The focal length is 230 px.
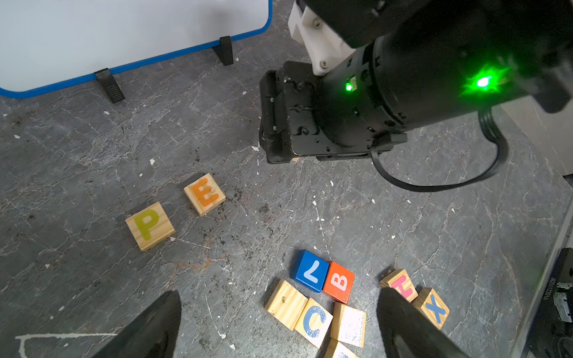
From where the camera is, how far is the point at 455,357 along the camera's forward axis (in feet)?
0.206

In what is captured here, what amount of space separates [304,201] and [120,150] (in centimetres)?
20.0

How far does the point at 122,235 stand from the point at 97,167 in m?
0.068

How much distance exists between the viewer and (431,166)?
36.2 centimetres

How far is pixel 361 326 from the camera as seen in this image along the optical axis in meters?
0.231

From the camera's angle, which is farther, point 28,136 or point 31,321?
point 28,136

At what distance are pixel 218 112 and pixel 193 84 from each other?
4.6 cm

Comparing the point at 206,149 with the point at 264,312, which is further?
the point at 206,149

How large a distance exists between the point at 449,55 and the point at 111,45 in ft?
0.907

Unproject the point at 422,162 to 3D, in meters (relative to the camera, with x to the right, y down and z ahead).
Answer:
(0.209, -0.024, 0.359)

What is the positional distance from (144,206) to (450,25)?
0.816 feet

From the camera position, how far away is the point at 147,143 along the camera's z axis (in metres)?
0.235

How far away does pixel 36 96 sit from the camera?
215mm

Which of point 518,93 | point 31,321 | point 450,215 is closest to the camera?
point 518,93

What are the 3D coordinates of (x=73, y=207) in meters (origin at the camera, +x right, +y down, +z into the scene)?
(-0.190, 0.024, 0.197)

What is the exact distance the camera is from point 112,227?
0.202m

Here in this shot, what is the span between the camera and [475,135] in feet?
1.399

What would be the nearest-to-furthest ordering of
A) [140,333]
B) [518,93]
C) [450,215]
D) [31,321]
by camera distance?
1. [140,333]
2. [518,93]
3. [31,321]
4. [450,215]

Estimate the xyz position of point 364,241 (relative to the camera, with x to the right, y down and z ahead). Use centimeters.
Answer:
(9.3, 7.0, 28.0)

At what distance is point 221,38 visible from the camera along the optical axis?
27.2 cm

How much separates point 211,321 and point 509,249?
43.0cm

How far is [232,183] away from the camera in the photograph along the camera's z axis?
25.0 cm
